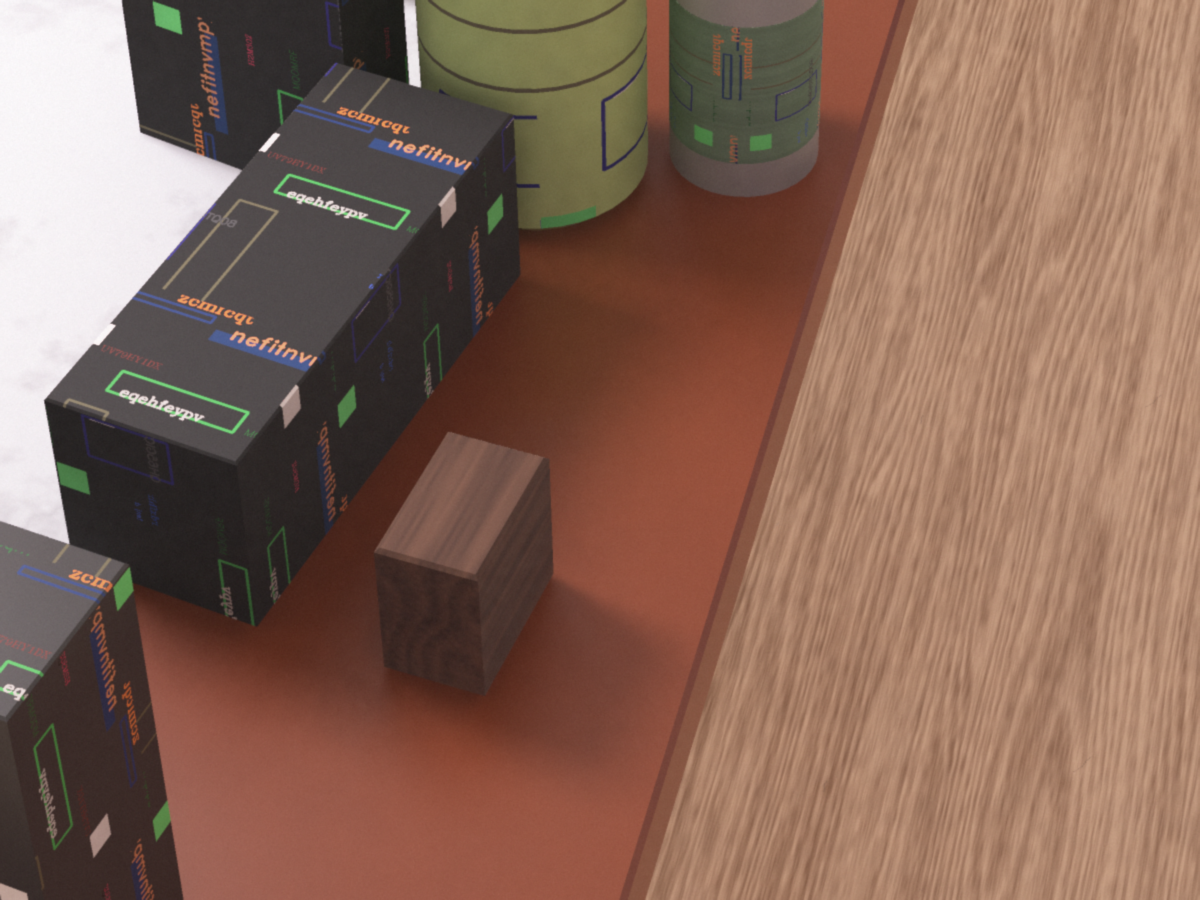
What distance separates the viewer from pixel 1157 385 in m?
2.305

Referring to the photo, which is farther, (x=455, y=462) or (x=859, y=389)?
(x=859, y=389)

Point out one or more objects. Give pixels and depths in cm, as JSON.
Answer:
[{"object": "box", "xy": [288, 341], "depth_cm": 104.3}]

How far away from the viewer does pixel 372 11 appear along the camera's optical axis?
1156 millimetres

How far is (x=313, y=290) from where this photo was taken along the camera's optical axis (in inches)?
41.74

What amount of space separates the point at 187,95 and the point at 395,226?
0.513ft

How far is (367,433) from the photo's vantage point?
42.89 inches

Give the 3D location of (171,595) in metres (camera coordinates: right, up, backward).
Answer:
(-0.134, -0.046, -1.064)

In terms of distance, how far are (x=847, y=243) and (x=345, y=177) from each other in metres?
1.342

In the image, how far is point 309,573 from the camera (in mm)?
1072

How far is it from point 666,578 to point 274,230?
0.167 meters

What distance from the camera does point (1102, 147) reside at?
2.488m

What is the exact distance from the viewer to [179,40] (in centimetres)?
118.7

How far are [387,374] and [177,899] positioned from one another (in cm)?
20.5

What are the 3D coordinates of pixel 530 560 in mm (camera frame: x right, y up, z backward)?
(-21, -34, -1042)

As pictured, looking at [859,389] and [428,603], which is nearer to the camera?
[428,603]

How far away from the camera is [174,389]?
102.9 centimetres

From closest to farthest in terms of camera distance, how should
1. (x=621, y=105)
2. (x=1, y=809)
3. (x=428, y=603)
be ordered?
(x=1, y=809)
(x=428, y=603)
(x=621, y=105)
